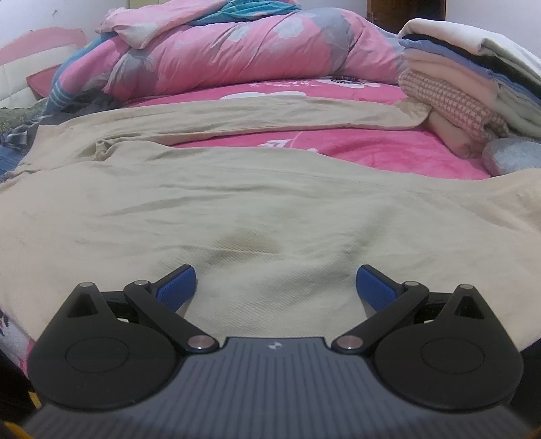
How far from the camera would you say pixel <217, 230> is? Use metres. -> Approximately 0.17 meters
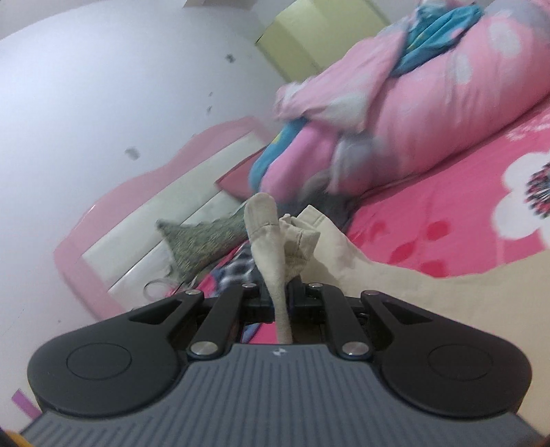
How far from the camera would you say pixel <177, 140> is? Use metres. -> Approximately 1.40 meters
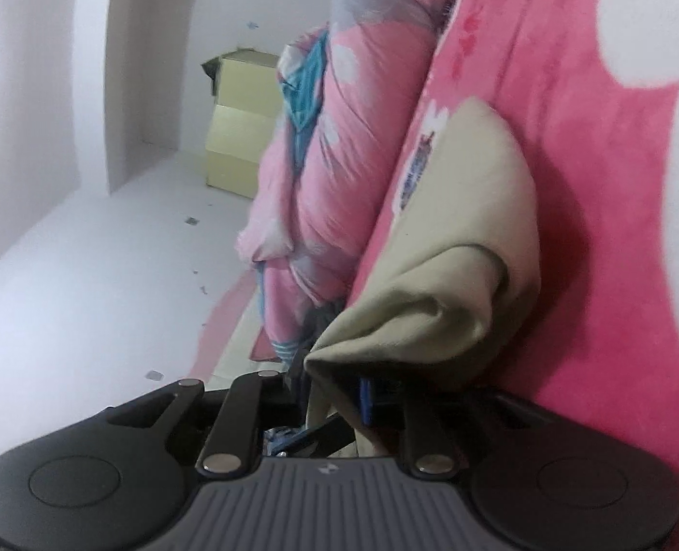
How far from the camera would you say pixel <177, 8> is? Use metres. -> Approximately 2.06 meters
